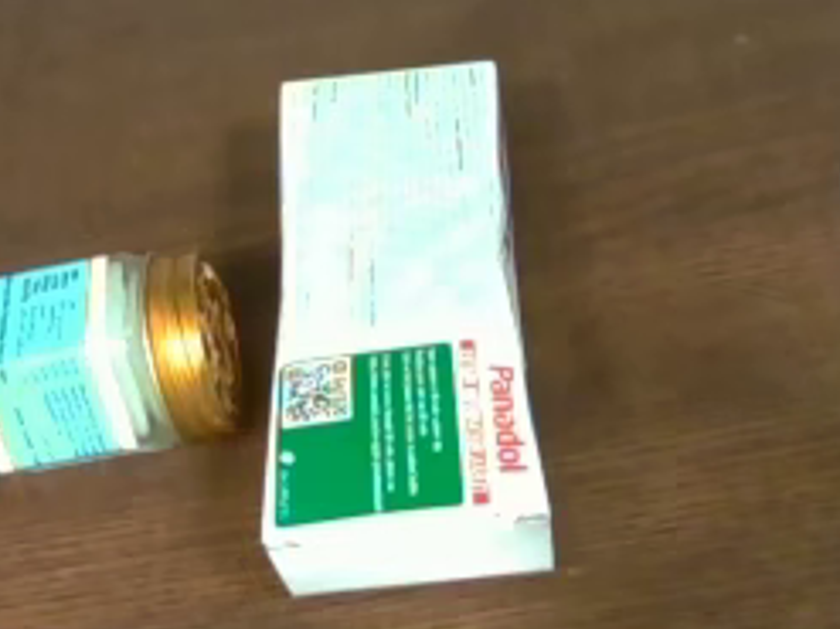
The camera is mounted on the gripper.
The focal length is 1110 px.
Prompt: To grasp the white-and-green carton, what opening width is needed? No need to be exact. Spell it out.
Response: forty-seven millimetres

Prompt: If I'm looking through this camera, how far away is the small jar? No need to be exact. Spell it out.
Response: two hundred twelve millimetres

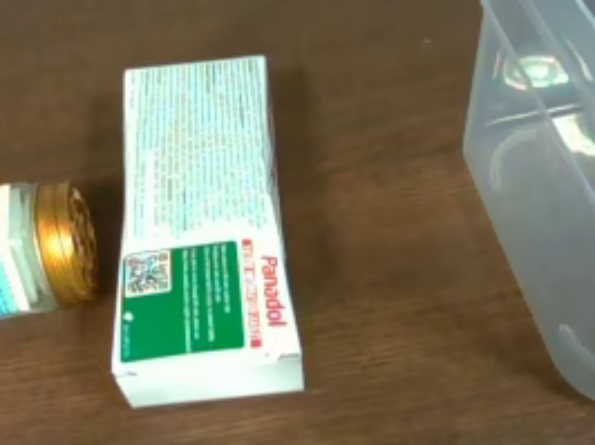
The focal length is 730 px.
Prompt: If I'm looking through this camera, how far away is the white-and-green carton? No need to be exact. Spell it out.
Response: one hundred ninety-eight millimetres

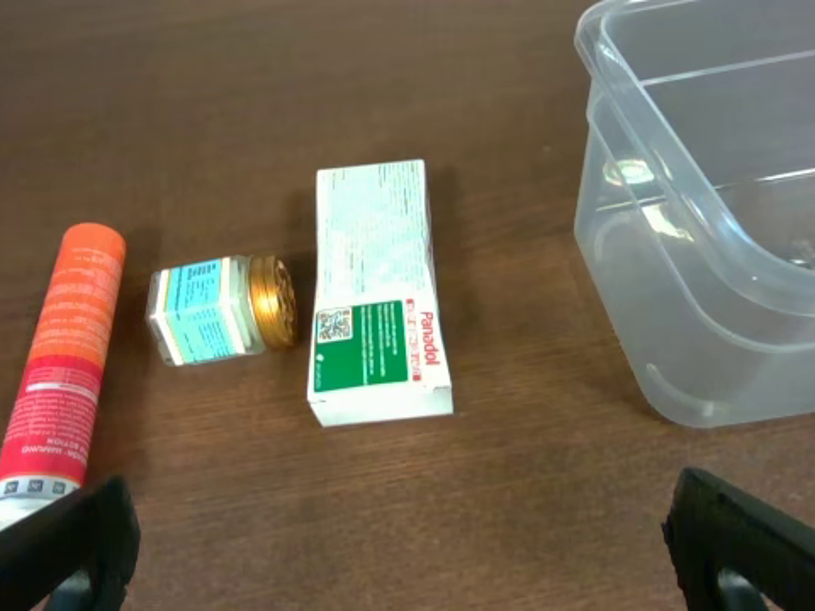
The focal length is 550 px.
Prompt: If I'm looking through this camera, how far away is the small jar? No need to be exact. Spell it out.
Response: two hundred twelve millimetres

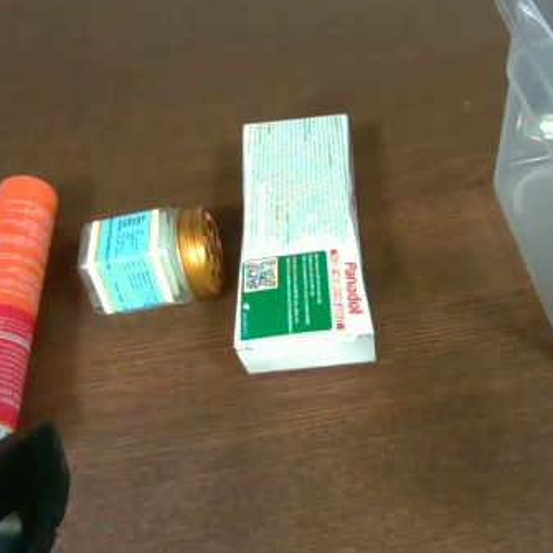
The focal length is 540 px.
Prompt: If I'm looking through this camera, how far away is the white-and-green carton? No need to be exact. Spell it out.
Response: one hundred ninety-eight millimetres

